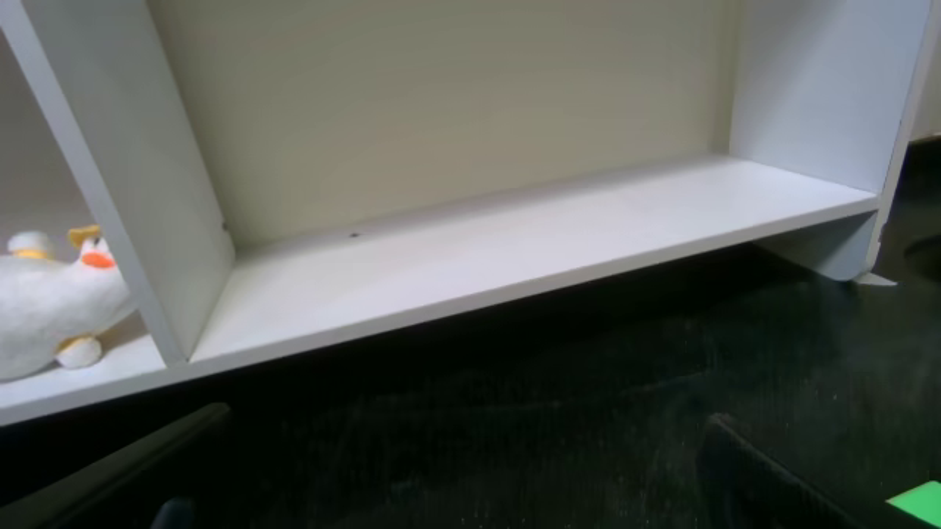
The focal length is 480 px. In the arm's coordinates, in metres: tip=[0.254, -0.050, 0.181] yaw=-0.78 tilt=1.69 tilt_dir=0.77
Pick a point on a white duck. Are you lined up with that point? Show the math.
White duck: at (63, 299)
Spot straight below the gripper: below the picture
Offset right in the picture ≈ -0.273 m
Offset up in the picture ≈ 0.161 m
Picture right, in the arm's axes = (cos(yaw), sin(yaw)) = (cos(-0.78), sin(-0.78)) = (0.711, -0.703)
Picture up, in the arm's axes = (-sin(yaw), cos(yaw)) = (0.703, 0.711)
Move = offset right · picture right + offset up · picture up = -0.273 · (0.711, -0.703) + 0.161 · (0.703, 0.711) = (-0.081, 0.306) m
New position = tip + move = (0.254, -0.050) + (-0.081, 0.306) = (0.173, 0.256) m
Length of the move = √((-0.081)² + 0.306²) = 0.317 m
Lined up (within 0.02 m)? 0.317 ≥ 0.02, so no
